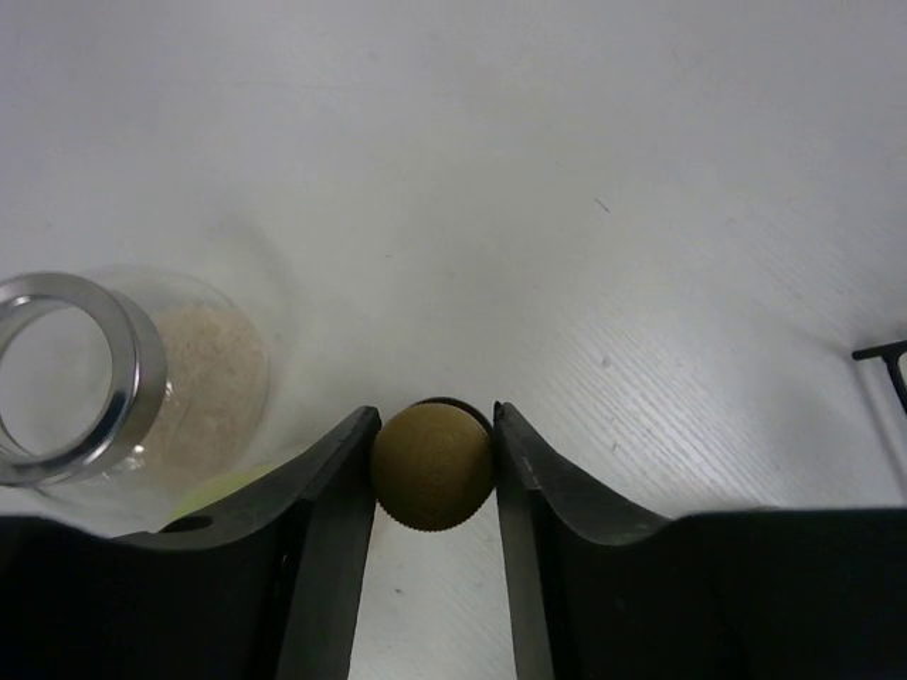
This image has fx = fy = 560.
Prompt: Does the brown cap measure wider than 6 cm across? True or false?
Response: false

Prompt: How far into the scene is the brown cap, counting from the camera? Answer in a sentence.
Response: I'd estimate 12.0 cm.

